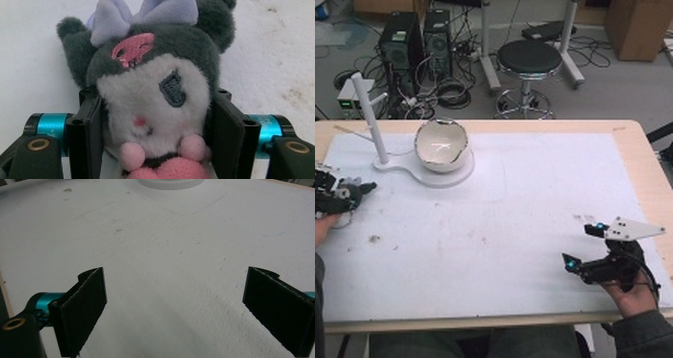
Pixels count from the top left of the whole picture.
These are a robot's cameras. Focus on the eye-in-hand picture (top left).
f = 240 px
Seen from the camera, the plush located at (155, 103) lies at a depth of 3.2 inches.
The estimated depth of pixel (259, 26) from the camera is 5.9 inches.
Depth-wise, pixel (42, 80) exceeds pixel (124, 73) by 2.2 inches.
